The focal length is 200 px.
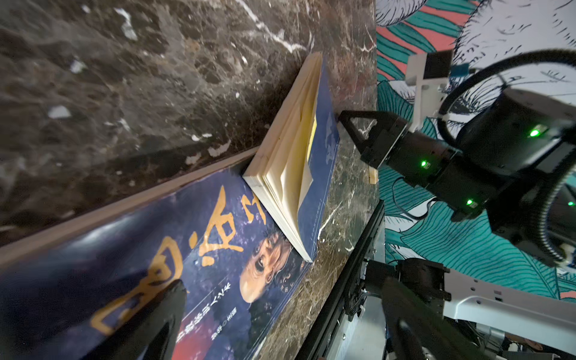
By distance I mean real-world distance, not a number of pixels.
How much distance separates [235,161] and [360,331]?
53.8 cm

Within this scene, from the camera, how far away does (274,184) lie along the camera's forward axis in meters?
0.138

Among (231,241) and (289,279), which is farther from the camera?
(289,279)

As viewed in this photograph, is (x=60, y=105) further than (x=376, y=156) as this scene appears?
No

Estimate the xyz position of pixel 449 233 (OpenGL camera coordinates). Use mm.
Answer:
(505, -169, -608)

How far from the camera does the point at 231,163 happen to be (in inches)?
5.06

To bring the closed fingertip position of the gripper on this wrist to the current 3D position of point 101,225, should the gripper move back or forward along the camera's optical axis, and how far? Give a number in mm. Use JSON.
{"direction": "back", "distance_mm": 21}

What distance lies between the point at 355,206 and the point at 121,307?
407mm

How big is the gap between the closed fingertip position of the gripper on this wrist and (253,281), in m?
0.073

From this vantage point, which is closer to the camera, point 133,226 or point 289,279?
point 133,226

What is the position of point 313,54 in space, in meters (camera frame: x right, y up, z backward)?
(0.036, 0.127, -0.230)

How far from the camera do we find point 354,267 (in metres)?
0.421

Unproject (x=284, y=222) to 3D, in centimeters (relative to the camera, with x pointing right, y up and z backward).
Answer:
(0.2, -3.6, -16.3)

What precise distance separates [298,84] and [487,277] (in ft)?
2.571

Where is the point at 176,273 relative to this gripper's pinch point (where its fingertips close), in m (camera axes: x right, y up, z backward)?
(-0.052, 0.004, -0.008)

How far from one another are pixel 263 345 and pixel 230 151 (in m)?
0.177

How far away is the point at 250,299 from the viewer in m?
0.155

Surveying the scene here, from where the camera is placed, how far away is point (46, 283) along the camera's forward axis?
0.200ft

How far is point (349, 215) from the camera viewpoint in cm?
39.8

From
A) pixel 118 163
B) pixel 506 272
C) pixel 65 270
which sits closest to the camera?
pixel 65 270

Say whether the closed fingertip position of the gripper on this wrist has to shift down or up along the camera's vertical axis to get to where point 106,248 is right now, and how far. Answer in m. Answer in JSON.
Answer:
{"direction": "up", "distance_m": 0.026}

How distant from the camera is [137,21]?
0.104 m

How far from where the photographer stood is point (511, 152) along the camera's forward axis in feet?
0.611

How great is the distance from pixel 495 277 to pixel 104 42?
2.963ft

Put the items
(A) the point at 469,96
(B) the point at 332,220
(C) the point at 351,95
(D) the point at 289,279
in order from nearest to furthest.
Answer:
(D) the point at 289,279 < (B) the point at 332,220 < (C) the point at 351,95 < (A) the point at 469,96

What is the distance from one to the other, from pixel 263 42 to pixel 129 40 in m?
0.111

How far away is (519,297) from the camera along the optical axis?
30.3 centimetres
